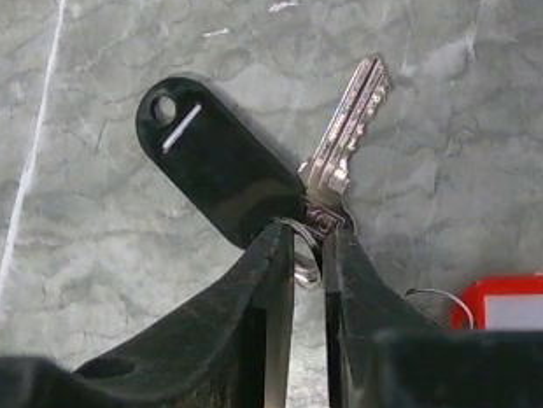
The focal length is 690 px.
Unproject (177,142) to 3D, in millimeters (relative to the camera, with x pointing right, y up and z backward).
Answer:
(-22, 15, -165)

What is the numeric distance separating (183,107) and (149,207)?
27 mm

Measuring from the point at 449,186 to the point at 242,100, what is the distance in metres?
0.051

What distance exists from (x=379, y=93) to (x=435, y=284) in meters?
0.045

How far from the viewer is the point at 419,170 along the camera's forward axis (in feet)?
0.496

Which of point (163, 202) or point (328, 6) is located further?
point (163, 202)

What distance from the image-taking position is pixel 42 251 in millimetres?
185

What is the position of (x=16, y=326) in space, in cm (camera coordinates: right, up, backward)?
(-6.7, -3.2, -19.1)

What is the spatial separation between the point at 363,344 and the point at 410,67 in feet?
0.272

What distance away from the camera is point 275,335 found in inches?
5.44

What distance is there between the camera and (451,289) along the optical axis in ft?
0.504

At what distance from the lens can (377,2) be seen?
0.485 ft

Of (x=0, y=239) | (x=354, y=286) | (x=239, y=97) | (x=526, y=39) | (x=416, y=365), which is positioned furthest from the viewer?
(x=0, y=239)

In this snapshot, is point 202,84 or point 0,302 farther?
point 0,302

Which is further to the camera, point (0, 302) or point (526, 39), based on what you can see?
point (0, 302)

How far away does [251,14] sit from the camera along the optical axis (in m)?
0.157

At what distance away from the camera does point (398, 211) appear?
0.154 meters

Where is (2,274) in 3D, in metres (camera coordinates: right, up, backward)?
(-0.070, -0.018, -0.190)

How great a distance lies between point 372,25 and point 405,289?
6.0 cm

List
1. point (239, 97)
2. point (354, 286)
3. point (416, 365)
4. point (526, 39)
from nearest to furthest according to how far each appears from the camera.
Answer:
point (416, 365) < point (354, 286) < point (526, 39) < point (239, 97)

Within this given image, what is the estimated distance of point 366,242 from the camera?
6.21 inches

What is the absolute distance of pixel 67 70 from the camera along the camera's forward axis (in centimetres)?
17.4

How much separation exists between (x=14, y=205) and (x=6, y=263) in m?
0.016
